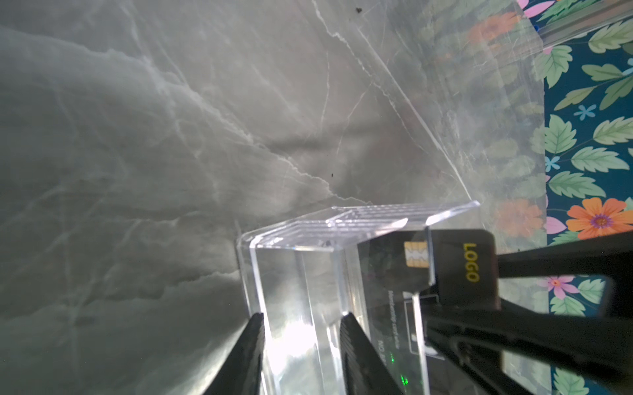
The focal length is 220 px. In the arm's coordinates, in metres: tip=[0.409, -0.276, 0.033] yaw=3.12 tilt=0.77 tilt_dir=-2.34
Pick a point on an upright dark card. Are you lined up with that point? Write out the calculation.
Upright dark card: at (462, 270)
Spot straight below the gripper: (280, 310)
Error right in the image ≈ 0.052 m
Error up in the image ≈ 0.023 m
Image right, in the arm's axes = (cos(yaw), sin(yaw)) = (cos(3.12), sin(3.12)) = (-1.000, 0.022)
Image up, in the arm's axes = (-sin(yaw), cos(yaw)) = (-0.022, -1.000)
Move = error right * image right + error up * image up = 0.052 * (-1.000, 0.022) + 0.023 * (-0.022, -1.000) = (-0.053, -0.022) m
Goal = tip + move = (0.409, -0.276) + (-0.053, -0.022) = (0.356, -0.298) m
Length of the move = sqrt((-0.053)^2 + (-0.022)^2) = 0.057 m
Lined up (within 0.02 m)? 0.057 >= 0.02, so no
